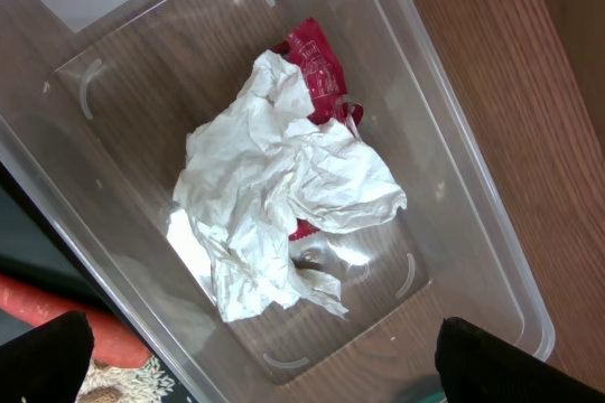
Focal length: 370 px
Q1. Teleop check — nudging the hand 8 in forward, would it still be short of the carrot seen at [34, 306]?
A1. No.

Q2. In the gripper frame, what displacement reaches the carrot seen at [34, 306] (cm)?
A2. 14.7 left, then 8.7 down, then 10.5 forward

